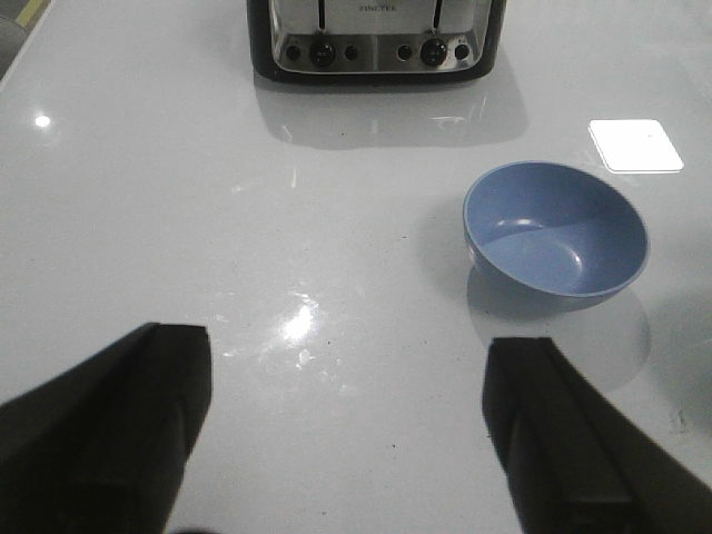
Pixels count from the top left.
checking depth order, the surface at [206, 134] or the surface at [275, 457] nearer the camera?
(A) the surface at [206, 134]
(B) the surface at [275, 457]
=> B
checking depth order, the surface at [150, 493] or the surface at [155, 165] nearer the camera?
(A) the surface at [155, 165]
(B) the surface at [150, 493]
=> B
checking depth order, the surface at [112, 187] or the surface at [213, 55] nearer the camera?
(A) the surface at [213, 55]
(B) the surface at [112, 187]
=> B
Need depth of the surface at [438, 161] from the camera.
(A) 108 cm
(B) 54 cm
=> B
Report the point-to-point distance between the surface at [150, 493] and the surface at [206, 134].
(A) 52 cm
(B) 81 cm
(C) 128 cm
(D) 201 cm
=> A
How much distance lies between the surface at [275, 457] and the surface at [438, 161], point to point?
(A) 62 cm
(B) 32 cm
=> B
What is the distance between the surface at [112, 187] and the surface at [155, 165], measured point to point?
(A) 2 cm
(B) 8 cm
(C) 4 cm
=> C
